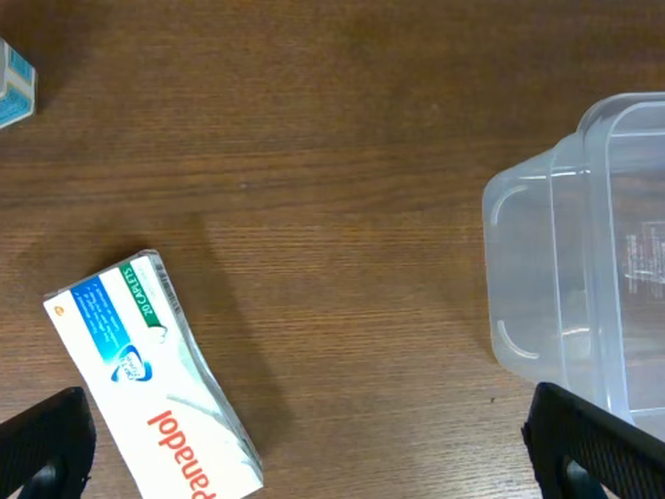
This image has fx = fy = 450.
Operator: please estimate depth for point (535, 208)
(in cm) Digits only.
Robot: 26.6
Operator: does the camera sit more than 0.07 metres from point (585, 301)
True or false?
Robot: true
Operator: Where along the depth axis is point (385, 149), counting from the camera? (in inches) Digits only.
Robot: 9.9
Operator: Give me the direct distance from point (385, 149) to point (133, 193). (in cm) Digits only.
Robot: 13.7
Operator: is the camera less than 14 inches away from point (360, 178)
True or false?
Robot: true
